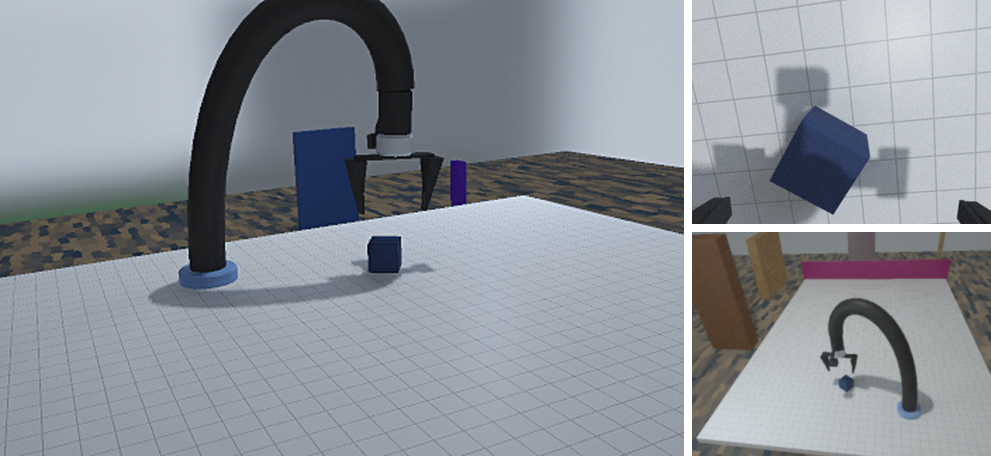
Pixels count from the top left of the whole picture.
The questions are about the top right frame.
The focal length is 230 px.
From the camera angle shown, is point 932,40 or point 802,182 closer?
point 802,182

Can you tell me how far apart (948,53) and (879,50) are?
0.162 ft

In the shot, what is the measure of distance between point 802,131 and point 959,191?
0.141m

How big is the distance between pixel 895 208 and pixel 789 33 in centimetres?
16.4

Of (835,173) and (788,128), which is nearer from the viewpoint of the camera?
(835,173)

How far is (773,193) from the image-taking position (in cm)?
20.1

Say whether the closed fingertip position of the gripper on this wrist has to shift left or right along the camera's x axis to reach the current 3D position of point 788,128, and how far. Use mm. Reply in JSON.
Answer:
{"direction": "left", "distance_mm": 44}

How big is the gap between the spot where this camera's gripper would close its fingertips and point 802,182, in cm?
5.1

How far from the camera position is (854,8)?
16.5 centimetres

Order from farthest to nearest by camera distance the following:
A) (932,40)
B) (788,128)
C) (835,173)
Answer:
(788,128) → (932,40) → (835,173)

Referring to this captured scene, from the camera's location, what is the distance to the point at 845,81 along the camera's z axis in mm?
176

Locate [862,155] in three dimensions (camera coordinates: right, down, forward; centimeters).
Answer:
(1.2, 2.6, 13.9)

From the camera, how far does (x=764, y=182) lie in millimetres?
199

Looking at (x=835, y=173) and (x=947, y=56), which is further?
(x=947, y=56)

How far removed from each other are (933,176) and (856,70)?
0.106m

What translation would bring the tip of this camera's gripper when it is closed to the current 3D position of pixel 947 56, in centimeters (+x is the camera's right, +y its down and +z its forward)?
(7.6, -8.1, 6.8)

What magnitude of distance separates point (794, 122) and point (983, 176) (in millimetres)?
157

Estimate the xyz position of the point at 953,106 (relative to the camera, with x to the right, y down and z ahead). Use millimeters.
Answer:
(84, -4, 175)

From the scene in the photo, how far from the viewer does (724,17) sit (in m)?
0.172

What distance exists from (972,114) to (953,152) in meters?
0.033

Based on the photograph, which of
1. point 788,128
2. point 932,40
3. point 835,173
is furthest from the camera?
point 788,128

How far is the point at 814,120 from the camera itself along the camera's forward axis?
0.483ft

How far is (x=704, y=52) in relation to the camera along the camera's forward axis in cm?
17.8

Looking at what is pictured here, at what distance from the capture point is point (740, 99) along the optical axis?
0.606 feet

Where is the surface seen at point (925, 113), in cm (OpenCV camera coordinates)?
(6.4, 0.1, 17.8)

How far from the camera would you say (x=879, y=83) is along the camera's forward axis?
175 mm
